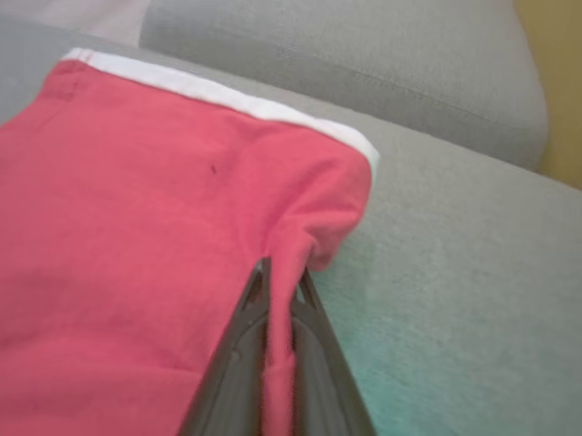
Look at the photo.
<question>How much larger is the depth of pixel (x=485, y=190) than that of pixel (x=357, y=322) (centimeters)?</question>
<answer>7.4 centimeters</answer>
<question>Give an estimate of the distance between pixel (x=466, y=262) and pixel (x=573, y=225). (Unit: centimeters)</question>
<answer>10.6 centimeters</answer>
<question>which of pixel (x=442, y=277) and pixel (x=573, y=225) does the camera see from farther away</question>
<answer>pixel (x=573, y=225)</answer>
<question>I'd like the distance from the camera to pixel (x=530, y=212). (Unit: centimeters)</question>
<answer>20.6 centimeters</answer>
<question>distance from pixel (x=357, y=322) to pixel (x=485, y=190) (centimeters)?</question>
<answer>14.2 centimeters</answer>
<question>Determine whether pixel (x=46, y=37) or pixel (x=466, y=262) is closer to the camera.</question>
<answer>pixel (x=466, y=262)</answer>
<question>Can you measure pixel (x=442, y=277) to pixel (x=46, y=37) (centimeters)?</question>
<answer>33.4 centimeters</answer>
